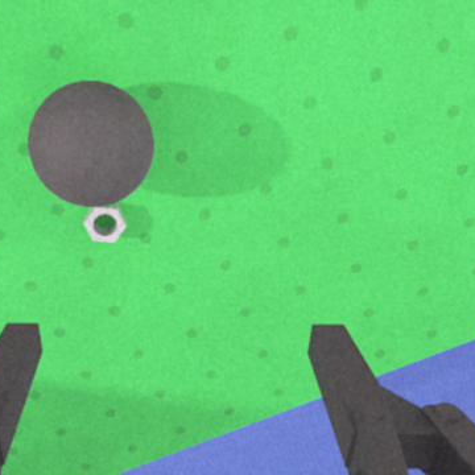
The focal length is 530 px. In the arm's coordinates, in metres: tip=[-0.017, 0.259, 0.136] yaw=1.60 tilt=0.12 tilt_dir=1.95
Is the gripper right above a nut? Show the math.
Nut: pixel (104, 232)
Going straight down, the gripper lands at: (143, 166)
Error right in the picture ~ -0.022 m
Error up in the picture ~ -0.035 m
Picture right, in the arm's axes = (cos(yaw), sin(yaw)) = (cos(1.60), sin(1.60)) = (-0.029, 1.000)
Picture up, in the arm's axes = (-sin(yaw), cos(yaw)) = (-1.000, -0.029)
Move = error right * picture right + error up * picture up = -0.022 * (-0.029, 1.000) + (-0.035) * (-1.000, -0.029) = (0.036, -0.021) m
Goal = tip + move = (-0.017, 0.259) + (0.036, -0.021) = (0.019, 0.238) m
Distance to move = sqrt(0.036**2 + (-0.021)**2) = 0.042 m
Lined up (within 0.02 m)? 0.042 >= 0.02, so no
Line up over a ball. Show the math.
Ball: pixel (90, 143)
Going straight down, the gripper lands at: (143, 166)
Error right in the picture ~ -0.024 m
Error up in the picture ~ 0.028 m
Picture right, in the arm's axes = (cos(yaw), sin(yaw)) = (cos(1.60), sin(1.60)) = (-0.029, 1.000)
Picture up, in the arm's axes = (-sin(yaw), cos(yaw)) = (-1.000, -0.029)
Move = error right * picture right + error up * picture up = -0.024 * (-0.029, 1.000) + 0.028 * (-1.000, -0.029) = (-0.027, -0.025) m
Goal = tip + move = (-0.017, 0.259) + (-0.027, -0.025) = (-0.044, 0.234) m
Distance to move = sqrt((-0.027)**2 + (-0.025)**2) = 0.037 m
Lined up before moving (within 0.02 m)? 0.037 >= 0.02, so no
